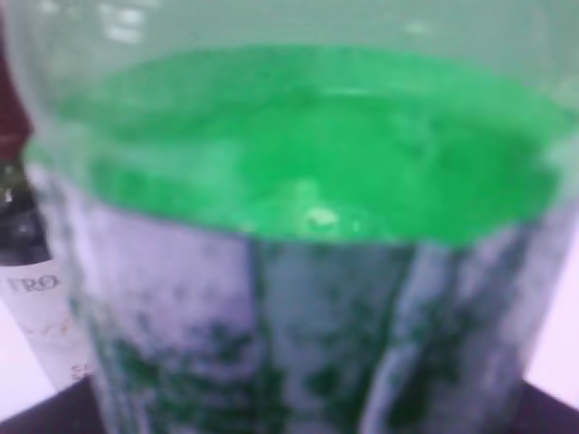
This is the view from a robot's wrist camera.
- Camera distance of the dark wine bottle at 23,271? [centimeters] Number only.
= 19.0
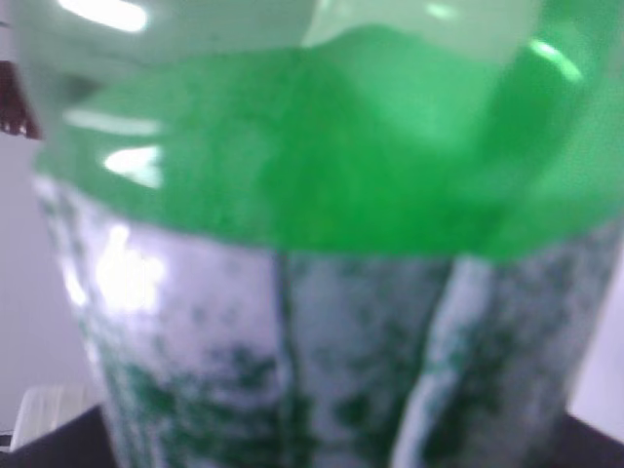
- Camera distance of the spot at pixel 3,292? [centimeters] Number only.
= 45.9
